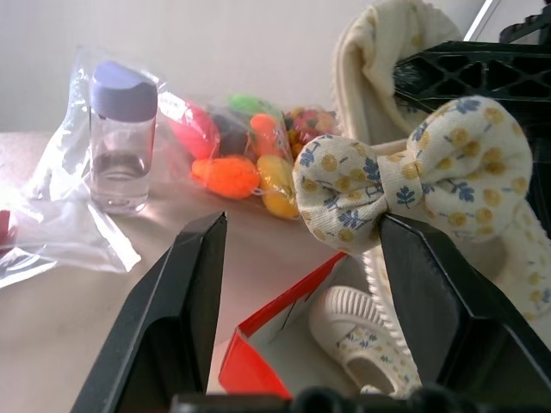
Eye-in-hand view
Which of the two, the fabric bow at [414, 176] or the surface at [403, 30], is further from the camera? Answer in JSON.
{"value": "surface at [403, 30]"}
how far between the surface at [256, 194] and the fabric bow at [414, 176]
I need it in inches. A rough figure will do. Answer in JSON.
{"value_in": 12}
how far the surface at [329, 182] from the surface at [403, 30]
I need it in inches. A rough figure will do. Answer in JSON.
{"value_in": 3}
From the camera's point of view, which is nearer: the surface at [39, 281] or the surface at [498, 220]? Answer in JSON.
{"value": "surface at [498, 220]"}
how much behind the surface at [344, 212] is the surface at [256, 194]
I need it in inches. A rough figure will do. Answer in JSON.
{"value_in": 11}
What's the distance from my viewpoint to the surface at [329, 182] (inches)? A rough figure will do. Answer in JSON.
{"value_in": 4}
What is the depth value of the surface at [9, 28] (inches)? A rough figure will do. Answer in JSON.
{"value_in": 17}
